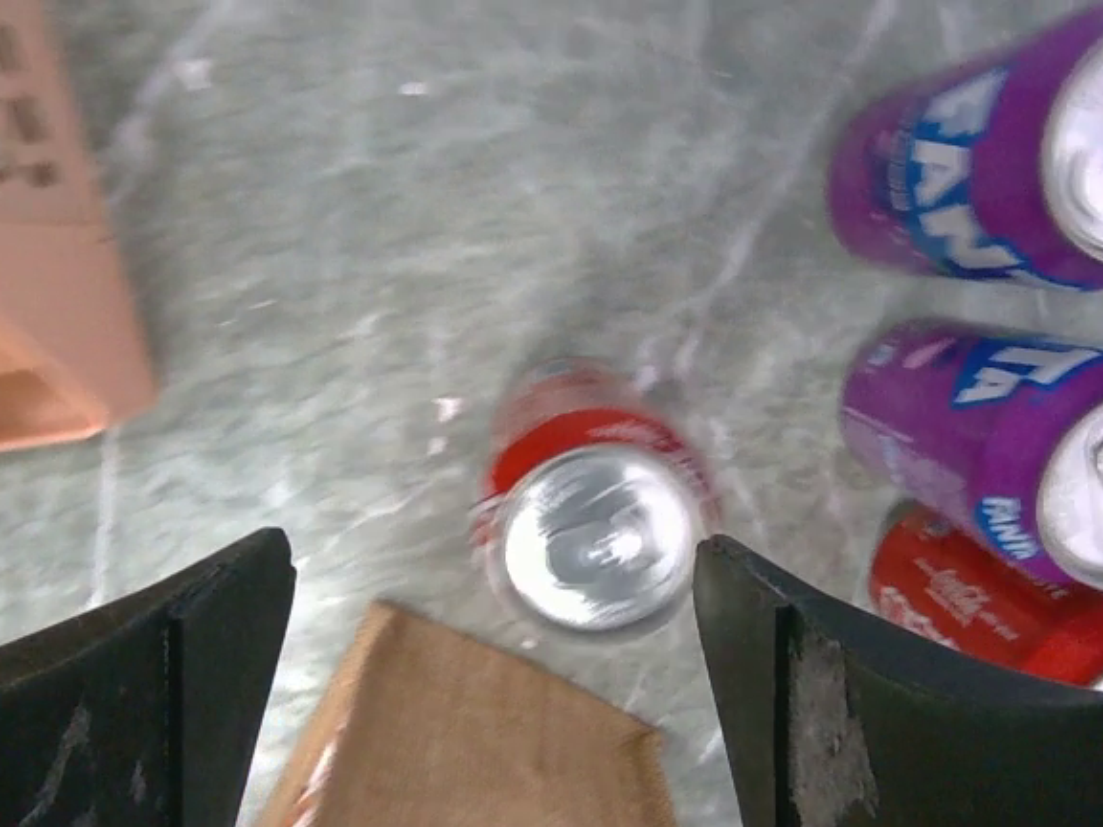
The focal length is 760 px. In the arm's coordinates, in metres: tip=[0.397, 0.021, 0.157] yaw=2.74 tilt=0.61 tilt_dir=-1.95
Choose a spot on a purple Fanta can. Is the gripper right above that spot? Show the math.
Purple Fanta can: at (990, 422)
Where the gripper would land: (512, 478)
Error right in the picture ~ 0.127 m
Error up in the picture ~ 0.011 m
Picture right, in the arm's axes = (cos(yaw), sin(yaw)) = (cos(2.74), sin(2.74)) = (-0.920, 0.391)
Picture up, in the arm's axes = (-sin(yaw), cos(yaw)) = (-0.391, -0.920)
Move = error right * picture right + error up * picture up = 0.127 * (-0.920, 0.391) + 0.011 * (-0.391, -0.920) = (-0.121, 0.040) m
Goal = tip + move = (0.397, 0.021) + (-0.121, 0.040) = (0.276, 0.061) m
Distance to move = sqrt((-0.121)**2 + 0.040**2) = 0.127 m
Lined up (within 0.02 m)? 0.127 >= 0.02, so no
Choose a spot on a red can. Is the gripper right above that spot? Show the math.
Red can: at (939, 584)
Where the gripper would land: (512, 478)
Error right in the picture ~ 0.145 m
Error up in the picture ~ -0.056 m
Picture right, in the arm's axes = (cos(yaw), sin(yaw)) = (cos(2.74), sin(2.74)) = (-0.920, 0.391)
Picture up, in the arm's axes = (-sin(yaw), cos(yaw)) = (-0.391, -0.920)
Move = error right * picture right + error up * picture up = 0.145 * (-0.920, 0.391) + (-0.056) * (-0.391, -0.920) = (-0.112, 0.108) m
Goal = tip + move = (0.397, 0.021) + (-0.112, 0.108) = (0.285, 0.129) m
Distance to move = sqrt((-0.112)**2 + 0.108**2) = 0.156 m
Lined up (within 0.02 m)? 0.156 >= 0.02, so no
